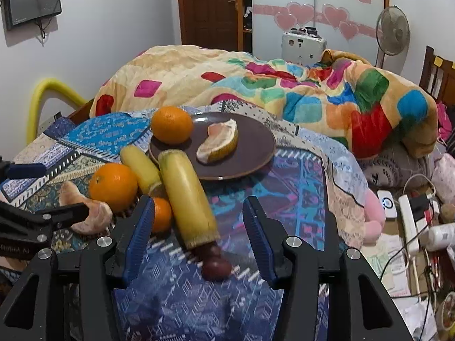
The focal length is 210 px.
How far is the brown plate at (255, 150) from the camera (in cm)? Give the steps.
True size ≈ 19.1 cm
Edge pixels: (149, 146), (274, 146)
Size in pixels = 274 − 149 = 125 px
Distance = focal length × true size ÷ size in pixels = 210 × 19.1 ÷ 125 = 32.1 cm
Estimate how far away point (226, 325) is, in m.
0.13
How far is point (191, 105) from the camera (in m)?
0.57
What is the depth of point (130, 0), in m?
1.64
